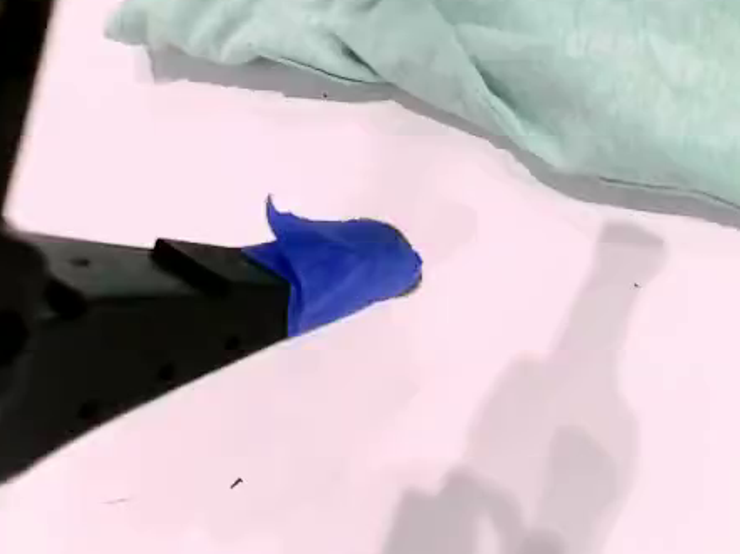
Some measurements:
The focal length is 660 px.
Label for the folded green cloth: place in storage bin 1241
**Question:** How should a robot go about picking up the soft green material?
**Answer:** Pinch a raised fold gently and lift slowly so it doesn't snag or drag.

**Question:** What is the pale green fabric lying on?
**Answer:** A white surface

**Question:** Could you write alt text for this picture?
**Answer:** A black gripper with a blue-covered tip reaches over a white surface near a rumpled pale green cloth.

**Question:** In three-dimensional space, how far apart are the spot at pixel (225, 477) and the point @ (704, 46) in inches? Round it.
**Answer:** A string stretched from the spot at pixel (225, 477) to the point @ (704, 46) would measure 7 inches.

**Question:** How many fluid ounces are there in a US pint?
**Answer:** There are 16 US fluid ounces in one US pint.

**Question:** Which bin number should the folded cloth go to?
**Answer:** Bin 1241

